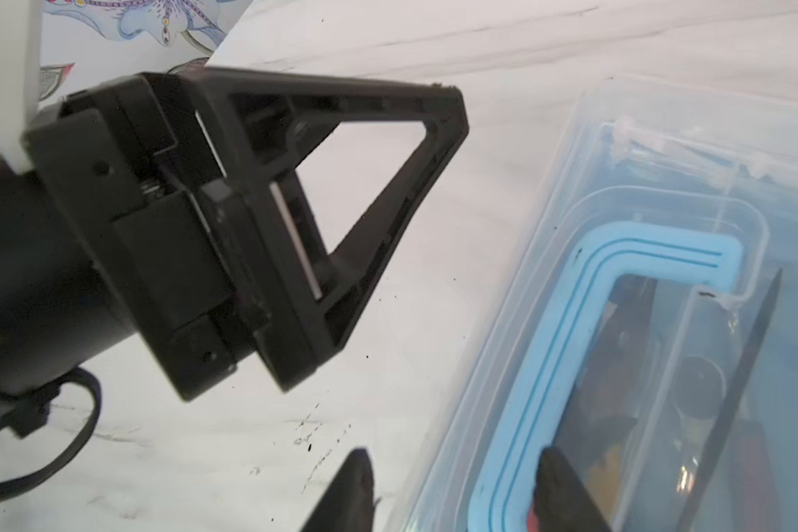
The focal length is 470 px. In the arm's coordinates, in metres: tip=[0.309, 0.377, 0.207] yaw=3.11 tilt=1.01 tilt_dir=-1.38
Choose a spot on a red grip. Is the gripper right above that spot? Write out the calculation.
Red grip: at (755, 510)
Where the gripper would land: (563, 484)
Gap right in the image ≈ 0.088 m
Gap up in the image ≈ -0.011 m
Image right, in the arm's axes = (cos(yaw), sin(yaw)) = (cos(3.11), sin(3.11)) = (-1.000, 0.032)
Image up, in the arm's axes = (-sin(yaw), cos(yaw)) = (-0.032, -1.000)
Move = gap right × image right + gap up × image up = 0.088 × (-1.000, 0.032) + (-0.011) × (-0.032, -1.000) = (-0.088, 0.014) m
Target = tip + move = (0.309, 0.377) + (-0.088, 0.014) = (0.221, 0.391) m
Length of the move = √((-0.088)² + 0.014²) = 0.089 m
Lined up (within 0.02 m)? 0.089 ≥ 0.02, so no
